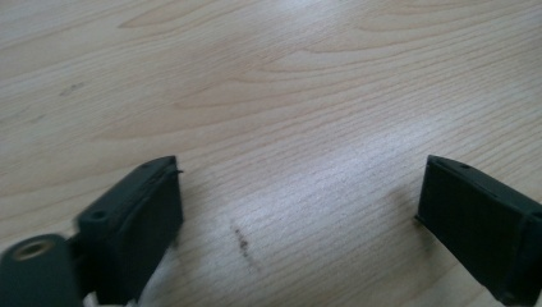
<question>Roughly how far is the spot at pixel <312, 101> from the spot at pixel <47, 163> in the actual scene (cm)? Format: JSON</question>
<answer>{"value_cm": 10.7}</answer>
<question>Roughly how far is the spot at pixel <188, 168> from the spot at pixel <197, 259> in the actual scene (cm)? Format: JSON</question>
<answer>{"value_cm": 3.3}</answer>
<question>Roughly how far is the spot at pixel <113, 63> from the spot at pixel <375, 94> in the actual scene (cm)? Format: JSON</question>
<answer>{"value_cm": 11.7}</answer>
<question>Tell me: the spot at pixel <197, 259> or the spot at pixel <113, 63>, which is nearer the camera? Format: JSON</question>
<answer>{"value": "spot at pixel <197, 259>"}</answer>
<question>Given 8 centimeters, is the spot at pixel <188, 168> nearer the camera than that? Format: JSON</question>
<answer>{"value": false}</answer>
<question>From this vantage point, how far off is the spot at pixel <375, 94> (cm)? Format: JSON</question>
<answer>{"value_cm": 11.8}</answer>
